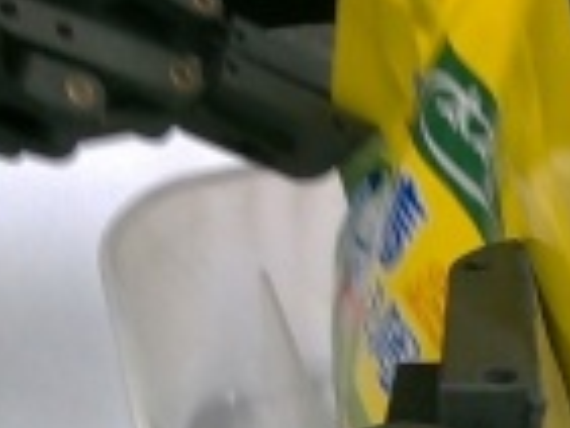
Need to know the nearer one: the spot at column 66, row 349 or the spot at column 507, row 2.
=> the spot at column 507, row 2
Along the viewing direction, how far away is the spot at column 475, row 78?
=> 12.2 cm
Range to the spot at column 240, row 264?
=> 25.6 cm
Give me the depth of the spot at column 264, row 240.
=> 25.3 cm
